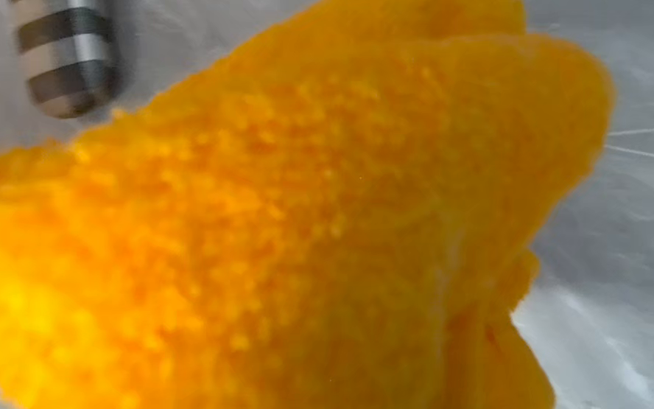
Taking depth into account, the point at 227,4 and the point at 615,79 are 21.5 cm apart.
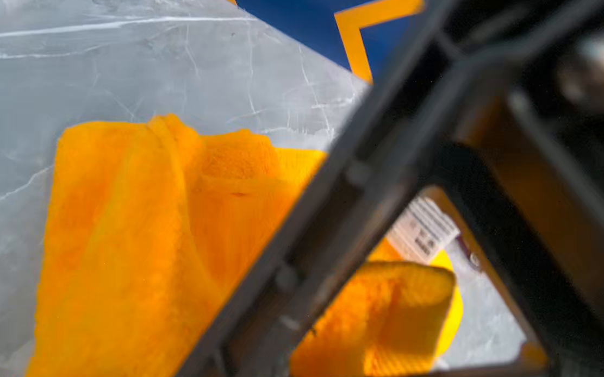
Taking depth into account, the point at 54,109 and the point at 357,54 are 28.6 cm apart.
